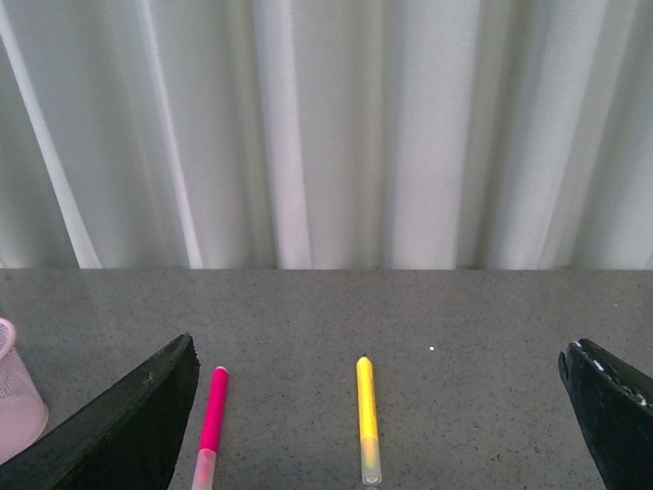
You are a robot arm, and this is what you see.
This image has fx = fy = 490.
Q: Tell me how far it is between the yellow marker at (367, 409) and the point at (50, 311). Answer in centimeters.
A: 43.8 cm
Q: What's the length of the vector from the pink pen at (212, 409) to the point at (327, 332)? Answer in centimeters.
A: 16.5 cm
Q: distance from camera to the point at (258, 180)? Answer in centimeters.
A: 67.4 cm
